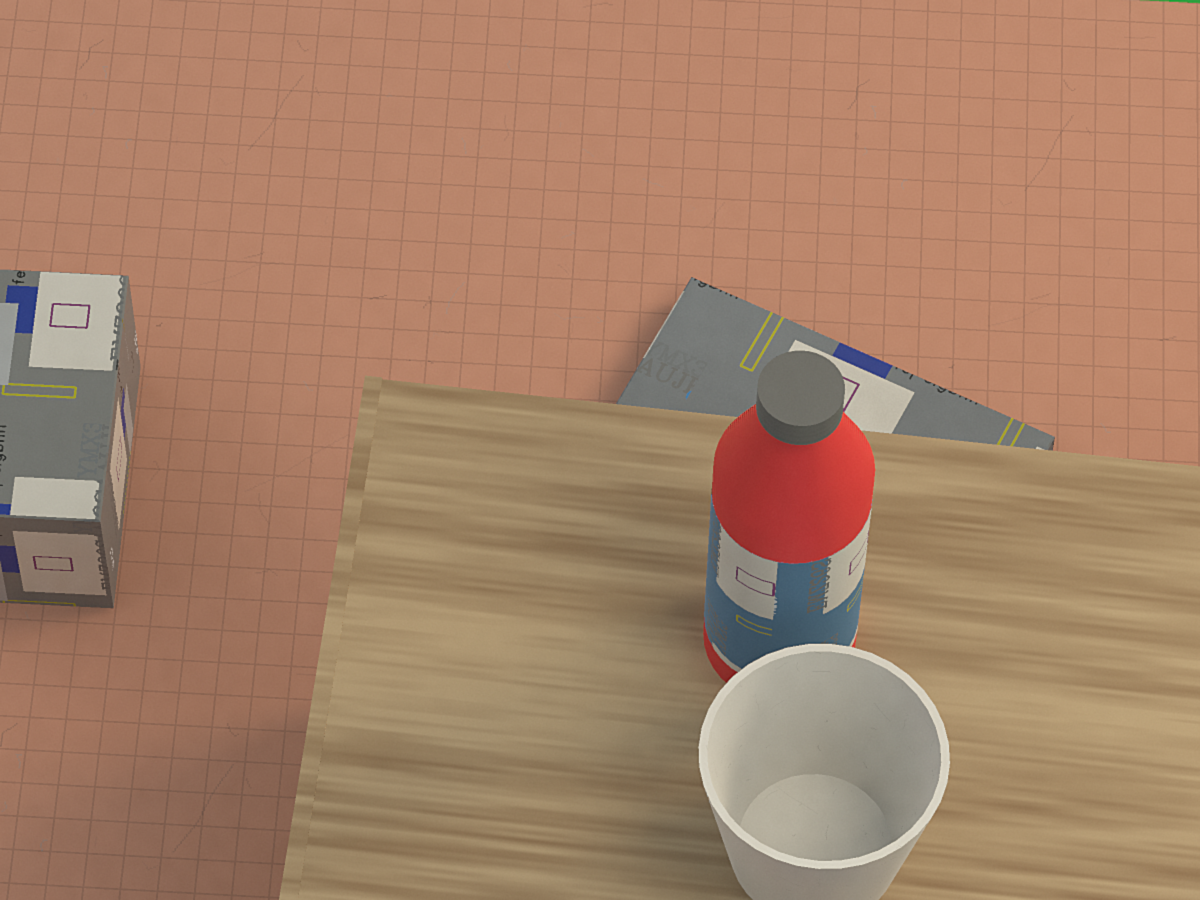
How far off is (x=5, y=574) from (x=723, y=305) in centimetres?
33.8

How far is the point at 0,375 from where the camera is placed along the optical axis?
2159 millimetres

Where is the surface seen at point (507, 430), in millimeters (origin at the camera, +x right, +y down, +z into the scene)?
(-35, -7, 1936)

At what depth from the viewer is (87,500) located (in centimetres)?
212.9

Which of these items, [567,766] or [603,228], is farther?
[603,228]

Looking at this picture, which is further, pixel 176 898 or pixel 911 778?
pixel 176 898

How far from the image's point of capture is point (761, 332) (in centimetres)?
223.9

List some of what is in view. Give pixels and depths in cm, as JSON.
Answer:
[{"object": "cup", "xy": [822, 772], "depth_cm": 185.9}]

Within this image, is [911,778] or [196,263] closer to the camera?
[911,778]

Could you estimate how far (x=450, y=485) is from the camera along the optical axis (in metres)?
1.923

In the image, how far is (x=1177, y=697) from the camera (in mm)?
1882

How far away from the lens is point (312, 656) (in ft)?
7.157

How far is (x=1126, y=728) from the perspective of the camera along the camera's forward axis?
1.875 metres

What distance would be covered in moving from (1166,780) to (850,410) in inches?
15.50

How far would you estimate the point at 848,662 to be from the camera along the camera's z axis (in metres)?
1.808

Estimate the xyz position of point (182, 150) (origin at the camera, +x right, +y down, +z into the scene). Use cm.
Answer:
(-18.9, -13.6, 231.0)

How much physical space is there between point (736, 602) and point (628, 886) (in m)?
0.111

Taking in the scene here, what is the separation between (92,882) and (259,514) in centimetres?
18.8
